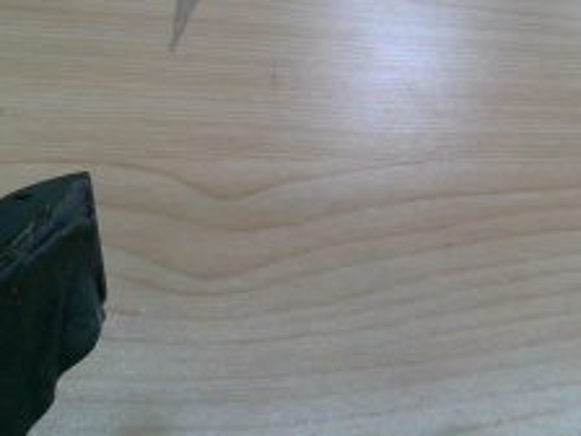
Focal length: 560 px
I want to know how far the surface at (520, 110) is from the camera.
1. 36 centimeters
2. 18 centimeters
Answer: 2
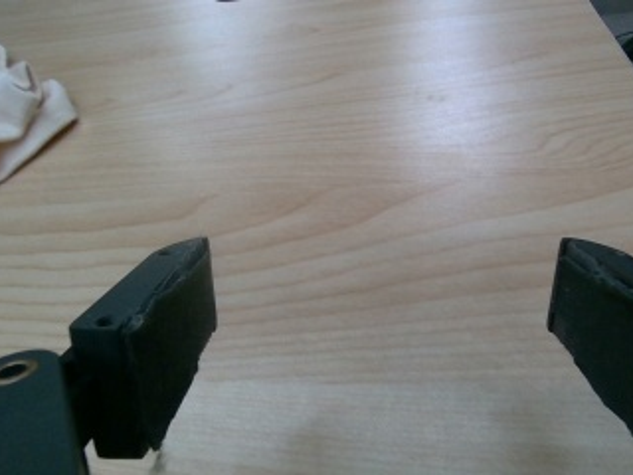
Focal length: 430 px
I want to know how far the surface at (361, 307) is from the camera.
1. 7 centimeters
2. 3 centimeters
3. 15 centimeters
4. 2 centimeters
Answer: 3
